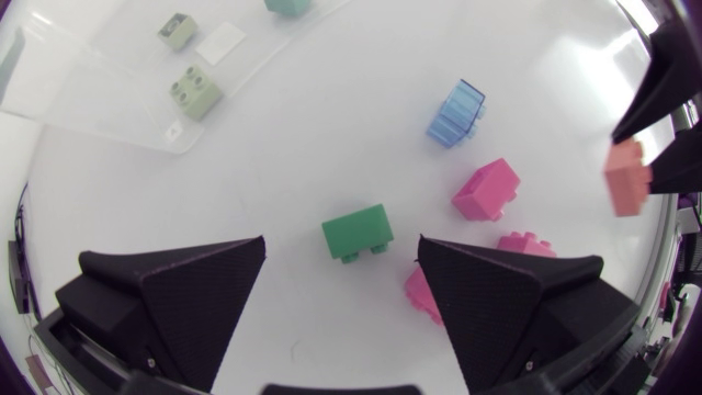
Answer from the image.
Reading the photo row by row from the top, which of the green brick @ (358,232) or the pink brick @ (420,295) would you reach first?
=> The green brick
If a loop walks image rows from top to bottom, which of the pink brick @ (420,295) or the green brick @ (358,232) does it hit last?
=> The pink brick
